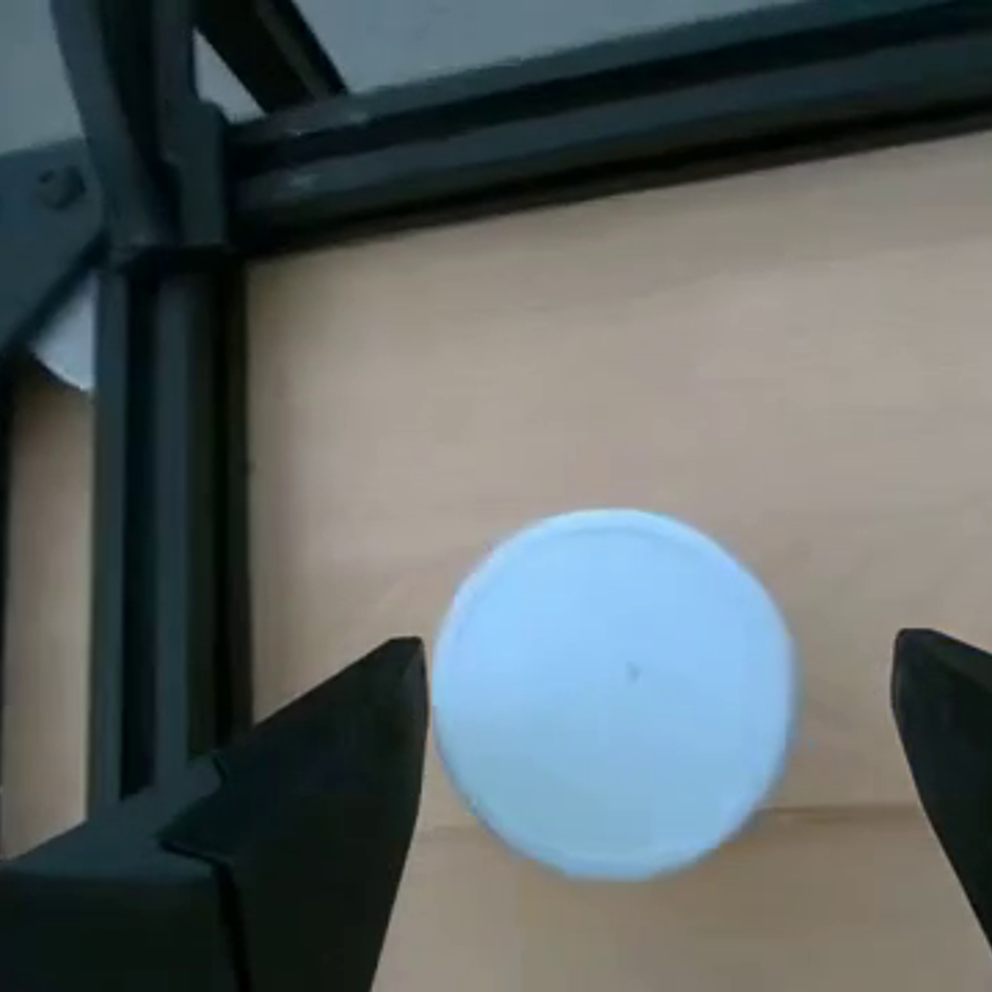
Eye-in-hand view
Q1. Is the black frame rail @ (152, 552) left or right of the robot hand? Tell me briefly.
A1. The black frame rail @ (152, 552) lies to the gripper's left.

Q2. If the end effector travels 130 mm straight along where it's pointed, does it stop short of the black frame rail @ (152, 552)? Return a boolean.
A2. false

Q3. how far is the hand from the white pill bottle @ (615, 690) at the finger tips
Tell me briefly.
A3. The gap between the jaw tips and the white pill bottle @ (615, 690) is about 0.022 m.

